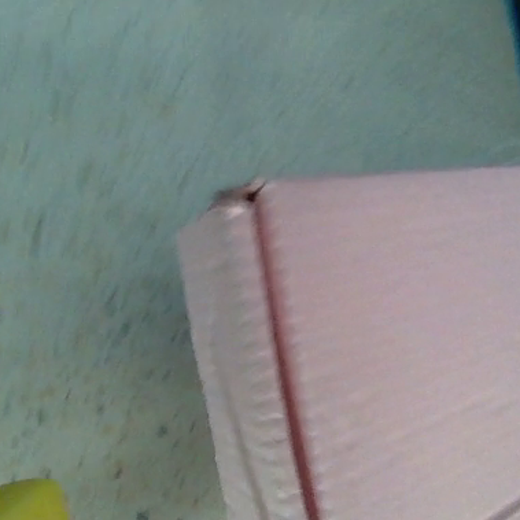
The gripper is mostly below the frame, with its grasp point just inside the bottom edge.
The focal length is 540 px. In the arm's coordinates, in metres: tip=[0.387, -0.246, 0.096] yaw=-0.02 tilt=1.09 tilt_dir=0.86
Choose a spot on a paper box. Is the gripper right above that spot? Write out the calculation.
Paper box: pixel (432, 383)
Going straight down, the gripper lands at: (63, 491)
Offset right in the picture: about 0.053 m
Offset up in the picture: about 0.029 m
Picture right, in the arm's axes = (cos(yaw), sin(yaw)) = (cos(-0.02), sin(-0.02)) = (1.000, -0.020)
Picture up, in the arm's axes = (-sin(yaw), cos(yaw)) = (0.020, 1.000)
Move = offset right * picture right + offset up * picture up = 0.053 * (1.000, -0.020) + 0.029 * (0.020, 1.000) = (0.054, 0.028) m
Goal = tip + move = (0.387, -0.246) + (0.054, 0.028) = (0.441, -0.218) m
Length of the move = sqrt(0.054^2 + 0.028^2) = 0.061 m
Lined up (within 0.02 m)? 0.061 >= 0.02, so no
